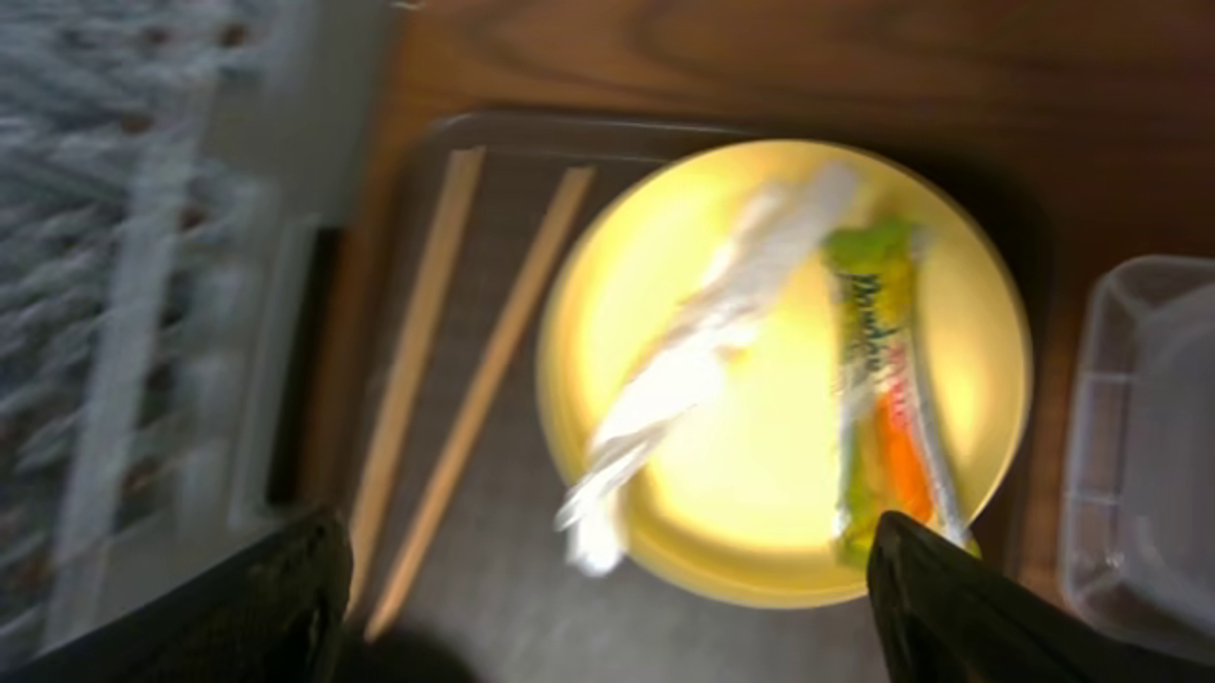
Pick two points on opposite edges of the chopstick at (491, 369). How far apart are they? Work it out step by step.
Actual size ≈ 25.7 cm
Opposite edges: (371, 640), (581, 168)
Size in pixels = √((581 - 371)² + (640 - 168)²) = 517 px
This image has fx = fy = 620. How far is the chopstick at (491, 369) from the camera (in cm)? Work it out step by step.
Distance = focal length × actual size / size in pixels = 620 × 25.7 / 517 = 30.8 cm
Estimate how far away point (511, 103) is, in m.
0.325
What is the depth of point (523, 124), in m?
0.319
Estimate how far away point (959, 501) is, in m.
0.233
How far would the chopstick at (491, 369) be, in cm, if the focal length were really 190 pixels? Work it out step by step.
Distance = focal length × actual size / size in pixels = 190 × 25.7 / 517 = 9.4 cm
